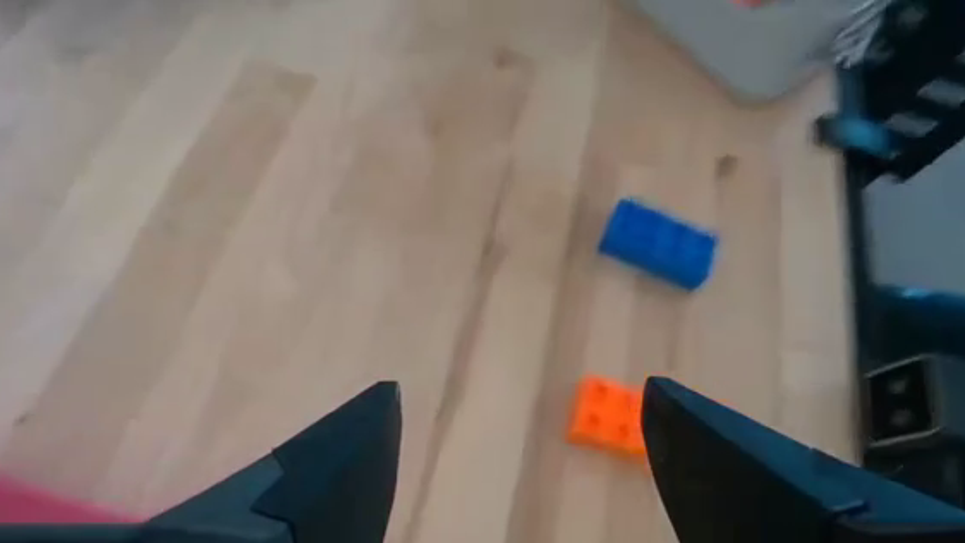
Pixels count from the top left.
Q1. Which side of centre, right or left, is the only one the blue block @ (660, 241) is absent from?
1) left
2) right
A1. 1) left

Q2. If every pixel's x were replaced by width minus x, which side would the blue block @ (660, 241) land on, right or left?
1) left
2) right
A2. 1) left

